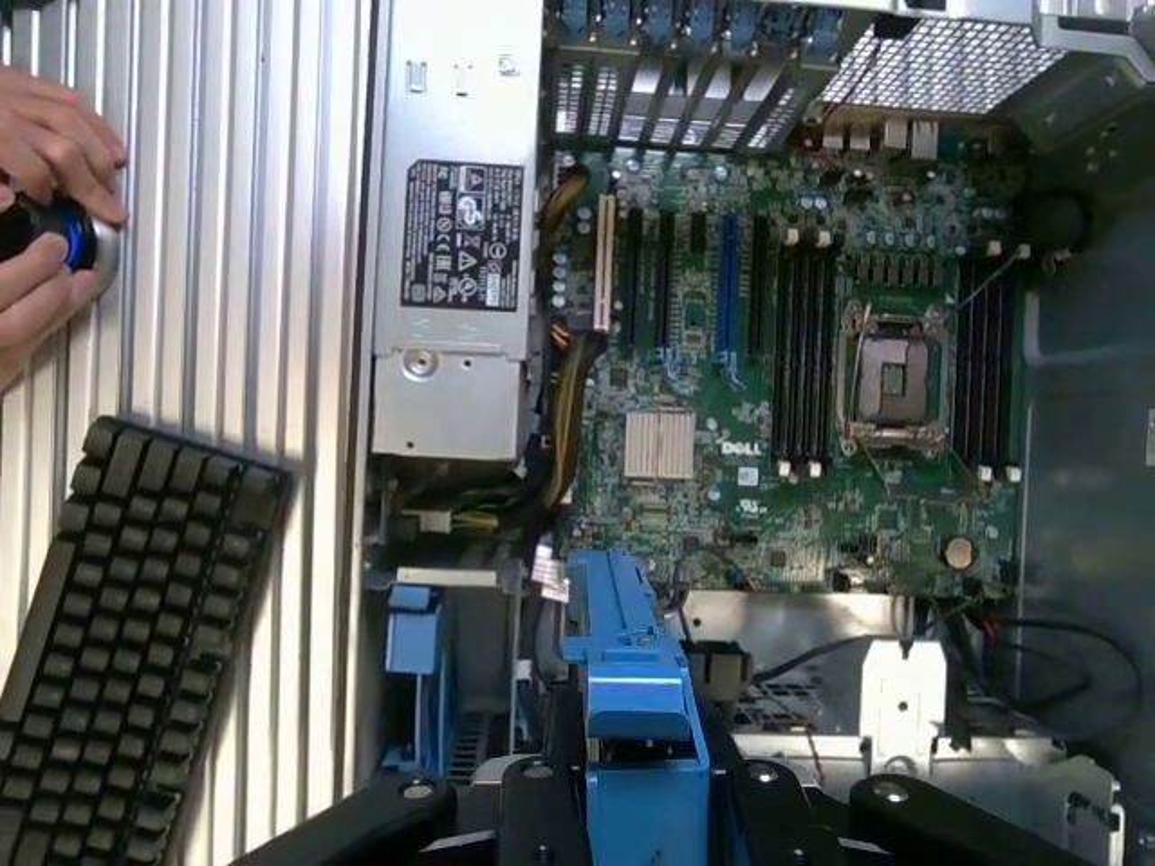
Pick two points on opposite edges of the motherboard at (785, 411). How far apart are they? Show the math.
Physical size ≈ 29.0 cm
Edges: (781, 589), (792, 152)
Size in the image = √((792 - 781)² + (589 - 152)²) = 437 px
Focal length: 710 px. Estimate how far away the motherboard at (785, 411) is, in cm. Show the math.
Depth = focal length × physical size / size in the image = 710 × 29.0 / 437 = 47.1 cm
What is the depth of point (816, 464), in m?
0.453
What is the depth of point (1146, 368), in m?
0.383
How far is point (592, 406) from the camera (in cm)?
46.3
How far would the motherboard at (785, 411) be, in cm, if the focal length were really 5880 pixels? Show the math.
Depth = focal length × physical size / size in the image = 5880 × 29.0 / 437 = 390.2 cm
